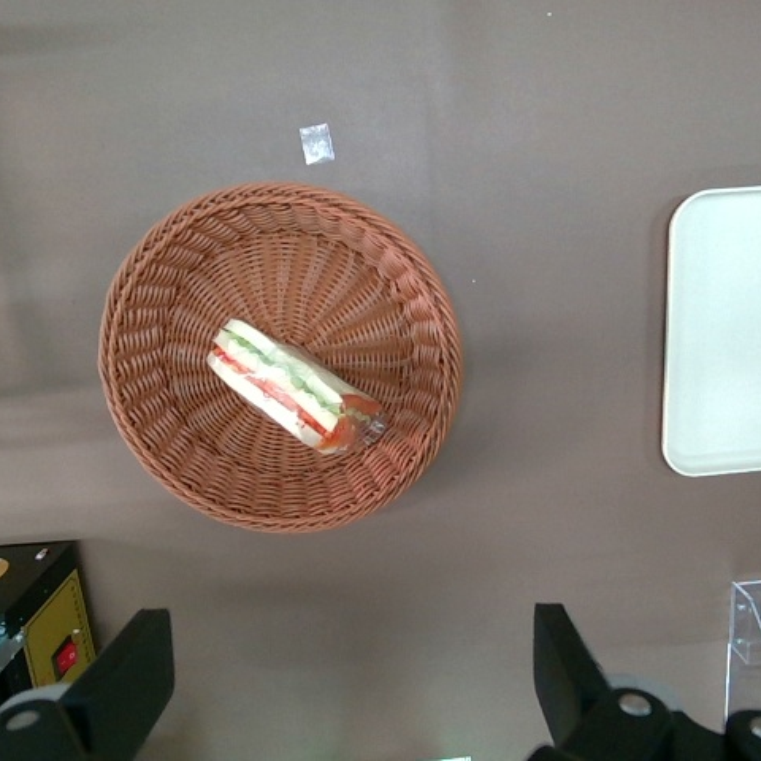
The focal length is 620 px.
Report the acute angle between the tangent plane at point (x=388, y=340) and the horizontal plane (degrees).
1
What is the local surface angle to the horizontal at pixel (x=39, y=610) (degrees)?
88
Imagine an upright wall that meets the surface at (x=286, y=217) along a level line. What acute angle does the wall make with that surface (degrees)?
26
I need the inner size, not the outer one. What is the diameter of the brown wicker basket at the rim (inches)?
10.8
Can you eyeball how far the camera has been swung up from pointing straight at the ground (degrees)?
13
